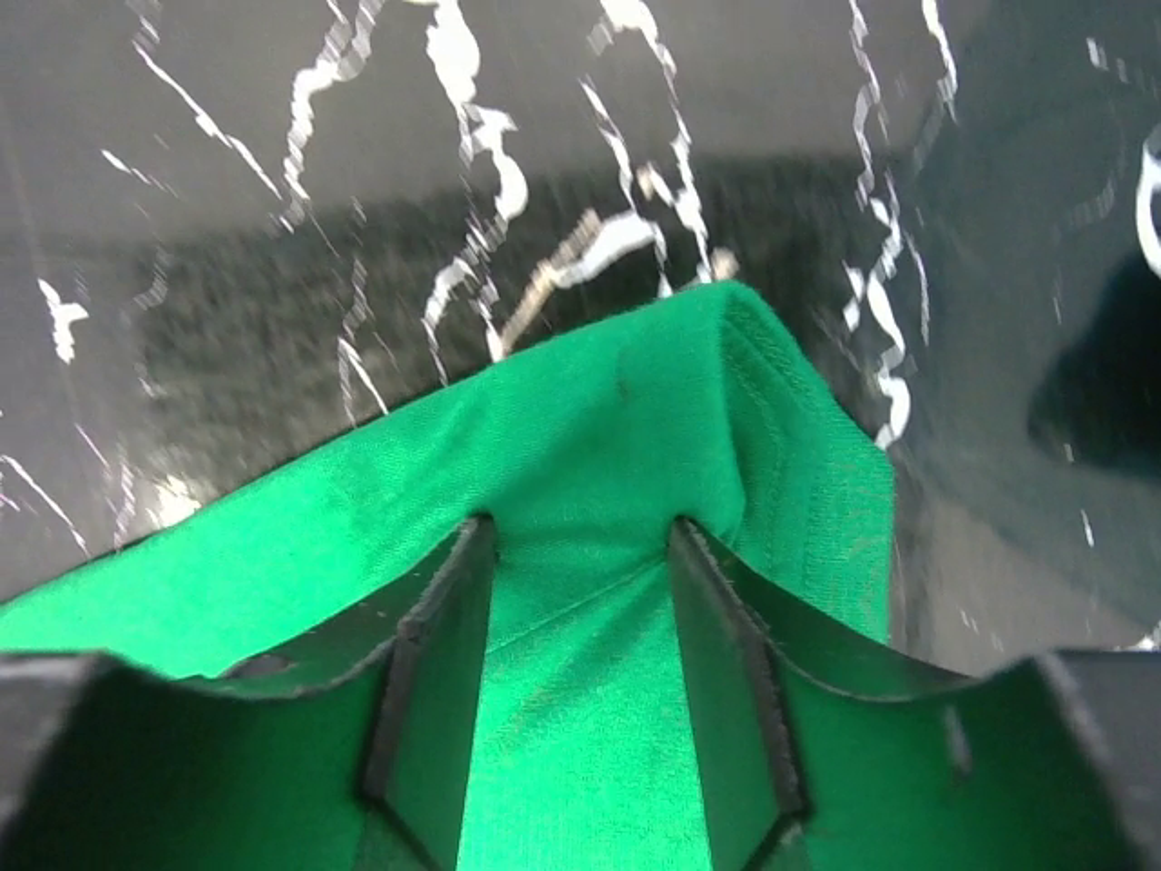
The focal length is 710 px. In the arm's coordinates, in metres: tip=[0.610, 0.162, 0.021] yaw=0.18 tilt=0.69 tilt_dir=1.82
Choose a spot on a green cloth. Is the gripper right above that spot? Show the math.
Green cloth: pixel (679, 407)
Where the gripper would land: (580, 532)
Error right in the image ≈ 0.020 m
Error up in the image ≈ 0.027 m
Image right, in the arm's axes = (cos(yaw), sin(yaw)) = (cos(0.18), sin(0.18)) = (0.984, 0.179)
Image up, in the arm's axes = (-sin(yaw), cos(yaw)) = (-0.179, 0.984)
Move = error right * image right + error up * image up = 0.020 * (0.984, 0.179) + 0.027 * (-0.179, 0.984) = (0.015, 0.030) m
New position = tip + move = (0.610, 0.162) + (0.015, 0.030) = (0.625, 0.192) m
Length of the move = sqrt(0.015^2 + 0.030^2) = 0.034 m
Lined up (within 0.02 m)? 0.034 >= 0.02, so no
